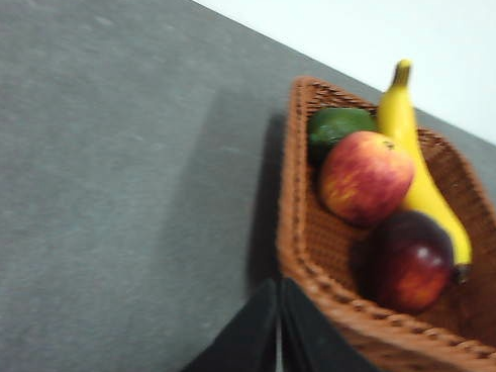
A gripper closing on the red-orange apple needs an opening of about 67 millimetres.
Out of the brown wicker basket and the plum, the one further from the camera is the brown wicker basket.
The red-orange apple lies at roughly 337 millimetres from the camera.
